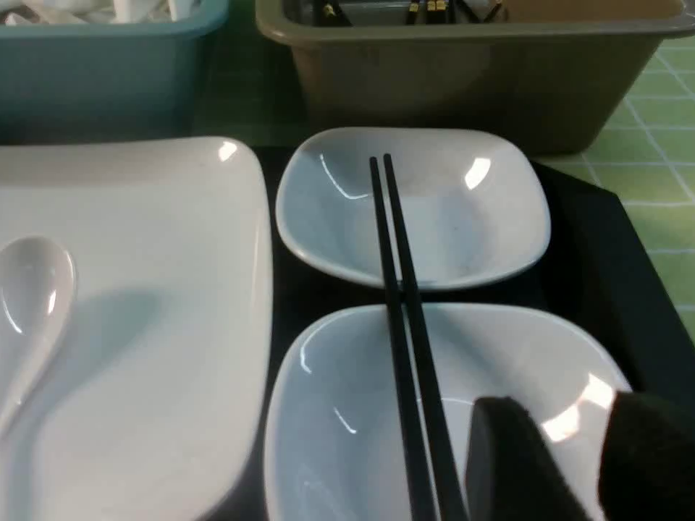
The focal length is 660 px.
The z-distance from the camera to the brown plastic bin at (469, 80) is 0.350 metres.
Pixel (35, 83) lies at a distance from the white soup spoon at (21, 303) of about 0.124 metres.
When pixel (247, 90) and the black rectangular plastic tray at (593, 238) are compared by camera distance, the farther is pixel (247, 90).
